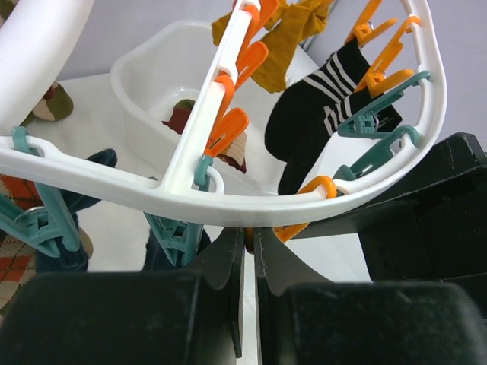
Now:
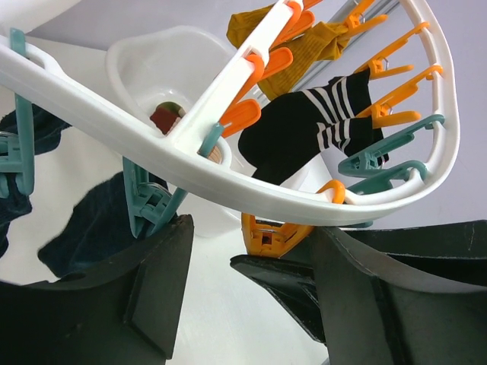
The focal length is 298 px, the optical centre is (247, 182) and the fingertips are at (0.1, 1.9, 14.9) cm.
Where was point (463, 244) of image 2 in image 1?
[446, 164]
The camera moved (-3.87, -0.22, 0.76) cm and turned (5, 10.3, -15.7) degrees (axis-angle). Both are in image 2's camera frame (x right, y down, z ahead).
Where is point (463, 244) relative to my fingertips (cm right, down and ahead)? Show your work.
Same point in image 1: (446, 164)
Lens distortion: small
With the camera's turn undone = (446, 164) rotated by (-5, -10.3, 15.7) degrees = (372, 233)
Parallax in x = 372 − 463 = -91 px
Pixels from centre = 372 − 247 = 125 px
Depth = (focal length × move right − pixels from centre × move ahead) ÷ parallax = (298 × (-3.87) − 125 × 0.76) ÷ (-91) = (-1153.26 − 95) ÷ (-91) = -1248.26 ÷ (-91) = 13.7 cm
Right of the camera ≈ 10.1 cm
Down from the camera ≈ 2.9 cm
From the fingertips = (right, down, depth) − fingertips = (10.1, 2.9, 13.7) − (0.1, 1.9, 14.9) = (10.0, 1.0, -1.2) cm
Between the fingers? no
